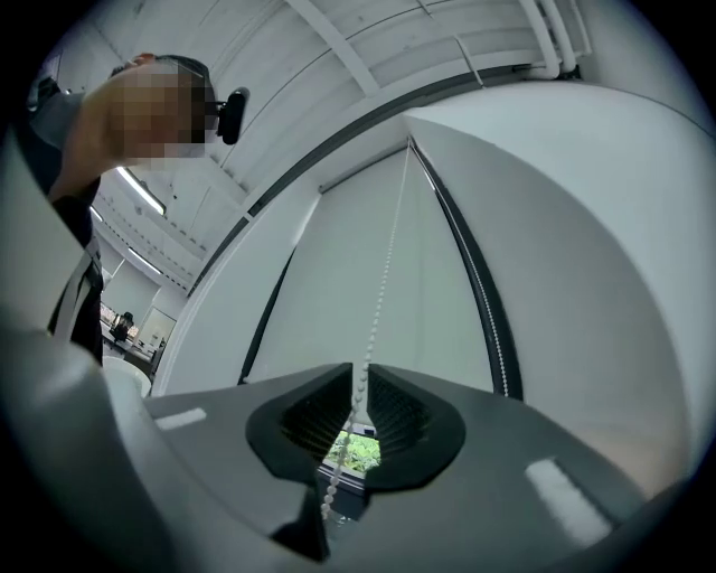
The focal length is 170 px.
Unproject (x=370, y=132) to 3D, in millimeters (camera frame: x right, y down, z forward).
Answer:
(54, -971, 867)

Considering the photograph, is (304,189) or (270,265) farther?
(304,189)

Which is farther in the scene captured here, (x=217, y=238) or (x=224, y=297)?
(x=217, y=238)

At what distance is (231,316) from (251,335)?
106 mm

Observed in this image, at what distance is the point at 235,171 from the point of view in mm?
1373

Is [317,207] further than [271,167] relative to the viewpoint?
No

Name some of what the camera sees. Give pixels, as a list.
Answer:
- bead chain [386,268]

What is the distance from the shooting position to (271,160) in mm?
1288

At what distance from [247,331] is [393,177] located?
918 millimetres

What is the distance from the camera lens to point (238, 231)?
1.869 meters

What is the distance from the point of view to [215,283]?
0.507m

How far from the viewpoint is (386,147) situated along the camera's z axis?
91.1 centimetres

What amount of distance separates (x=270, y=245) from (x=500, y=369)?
0.906 m

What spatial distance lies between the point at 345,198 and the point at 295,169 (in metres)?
0.821

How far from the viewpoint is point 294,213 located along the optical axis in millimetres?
930

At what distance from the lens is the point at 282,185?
1385mm

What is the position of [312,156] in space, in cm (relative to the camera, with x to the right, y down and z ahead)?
(-40.5, -104.9, 116.0)

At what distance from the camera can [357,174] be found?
1013mm
